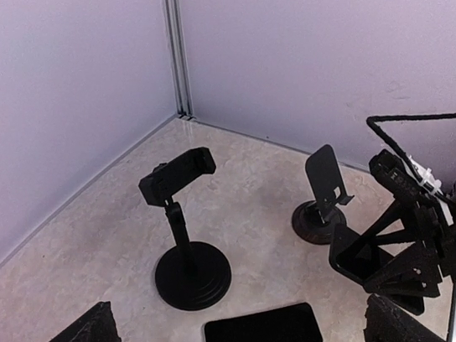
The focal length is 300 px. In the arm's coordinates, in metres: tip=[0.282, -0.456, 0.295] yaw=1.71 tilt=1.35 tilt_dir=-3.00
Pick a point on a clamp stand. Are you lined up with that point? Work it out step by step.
Clamp stand: pixel (326, 183)
Spot straight below the gripper: below the picture
Offset right in the picture: about 0.124 m
Offset up in the picture: about 0.274 m
Picture right, in the arm's axes = (cos(yaw), sin(yaw)) = (cos(1.71), sin(1.71)) = (-0.139, 0.990)
Picture up, in the arm's axes = (-sin(yaw), cos(yaw)) = (-0.990, -0.139)
Move = offset right * picture right + offset up * picture up = 0.124 * (-0.139, 0.990) + 0.274 * (-0.990, -0.139) = (-0.288, 0.085) m
Target = tip + move = (0.282, -0.456) + (-0.288, 0.085) = (-0.006, -0.371) m
Distance to move = sqrt((-0.288)^2 + 0.085^2) = 0.300 m
Lined up (within 0.02 m)? 0.300 >= 0.02, so no
